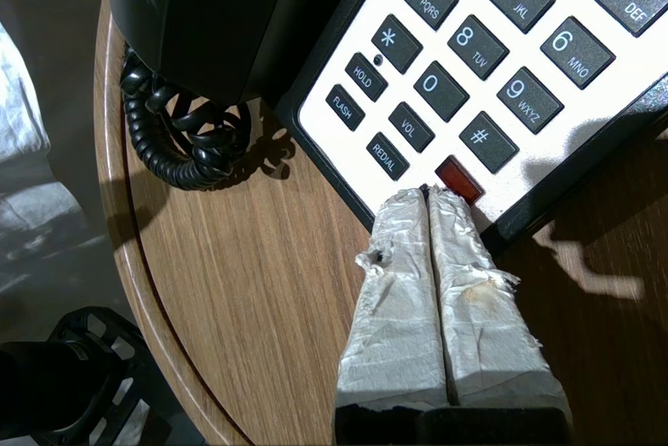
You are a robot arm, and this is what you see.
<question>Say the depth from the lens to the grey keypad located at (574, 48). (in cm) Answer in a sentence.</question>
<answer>From the lens, the grey keypad located at (574, 48) is about 10.0 centimeters away.</answer>
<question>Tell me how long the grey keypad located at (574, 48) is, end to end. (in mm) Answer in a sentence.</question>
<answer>The estimate for the length of the grey keypad located at (574, 48) is 15 millimeters.</answer>
